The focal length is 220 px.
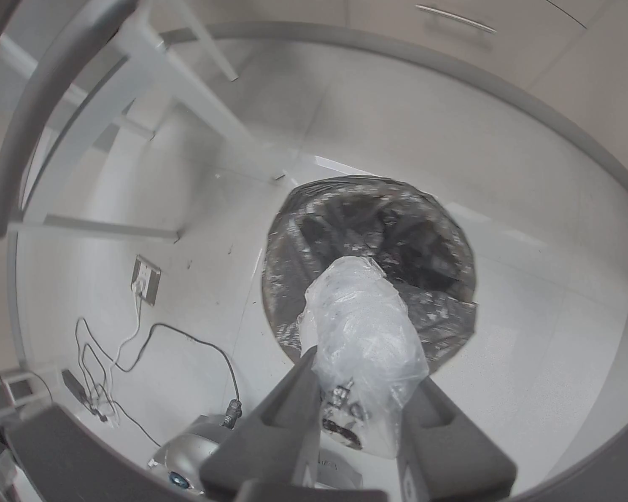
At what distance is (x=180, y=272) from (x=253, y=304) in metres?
0.23

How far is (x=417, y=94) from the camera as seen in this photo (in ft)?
1.43

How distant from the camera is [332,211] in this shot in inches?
9.26

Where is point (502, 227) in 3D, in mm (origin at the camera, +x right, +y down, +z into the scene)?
(445, -48, 399)

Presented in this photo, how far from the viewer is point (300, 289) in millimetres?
244

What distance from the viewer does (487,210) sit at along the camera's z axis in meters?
0.41

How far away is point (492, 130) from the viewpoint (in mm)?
396

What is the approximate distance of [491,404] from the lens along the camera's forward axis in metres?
0.40

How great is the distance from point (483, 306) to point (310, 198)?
1.545 feet

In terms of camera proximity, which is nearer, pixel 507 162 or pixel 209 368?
pixel 507 162

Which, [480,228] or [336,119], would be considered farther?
[336,119]

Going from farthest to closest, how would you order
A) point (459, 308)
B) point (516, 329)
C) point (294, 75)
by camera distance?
point (294, 75), point (516, 329), point (459, 308)

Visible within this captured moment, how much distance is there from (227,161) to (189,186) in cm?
12.9

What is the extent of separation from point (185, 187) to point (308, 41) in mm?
563

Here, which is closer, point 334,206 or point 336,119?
point 334,206

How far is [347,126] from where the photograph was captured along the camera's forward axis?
47.0 centimetres

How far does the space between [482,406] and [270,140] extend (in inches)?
34.76

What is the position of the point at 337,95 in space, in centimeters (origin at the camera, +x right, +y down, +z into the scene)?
(4.9, -39.4, 47.6)

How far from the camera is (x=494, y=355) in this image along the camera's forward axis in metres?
0.40

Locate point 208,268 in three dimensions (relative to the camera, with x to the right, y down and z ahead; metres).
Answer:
(-0.264, 0.046, 0.532)

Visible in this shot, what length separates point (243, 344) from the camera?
51.6cm

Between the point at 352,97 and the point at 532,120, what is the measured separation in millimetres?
540

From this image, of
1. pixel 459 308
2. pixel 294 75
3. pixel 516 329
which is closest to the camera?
pixel 459 308
